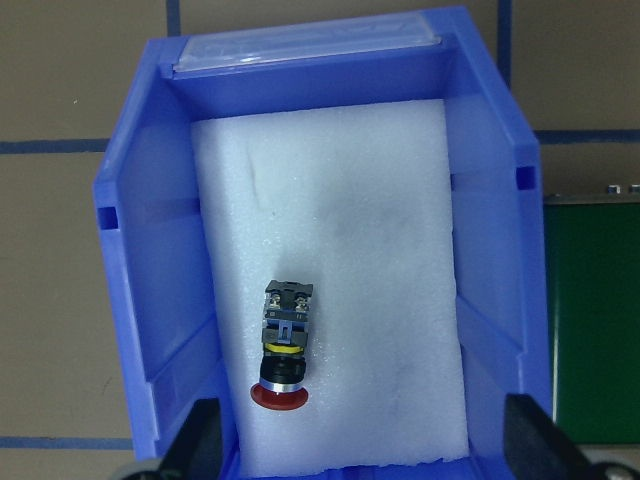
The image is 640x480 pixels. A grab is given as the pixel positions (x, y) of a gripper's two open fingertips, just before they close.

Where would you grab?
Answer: [[248, 337], [322, 343]]

